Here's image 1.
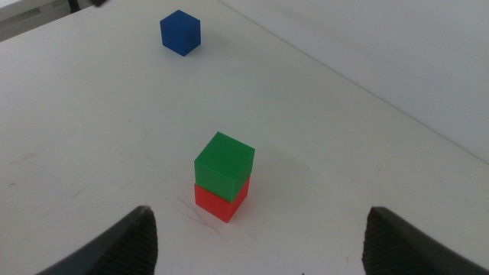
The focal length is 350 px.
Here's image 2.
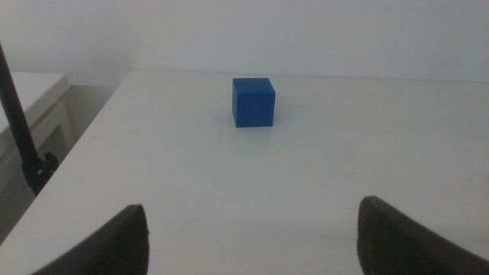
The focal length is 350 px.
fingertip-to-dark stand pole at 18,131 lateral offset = 11in to the left
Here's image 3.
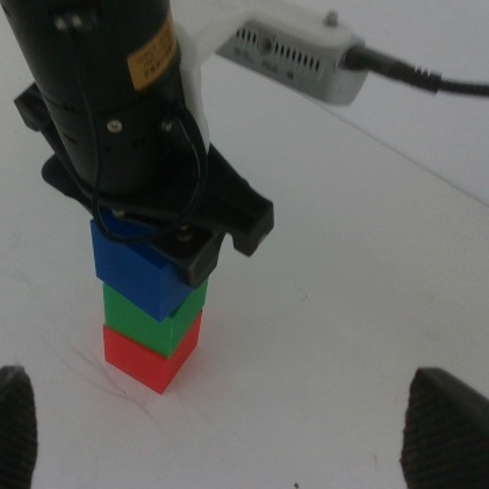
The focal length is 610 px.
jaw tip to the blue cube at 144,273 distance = 8in
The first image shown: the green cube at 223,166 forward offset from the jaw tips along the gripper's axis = 10in
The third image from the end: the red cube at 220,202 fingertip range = 12in
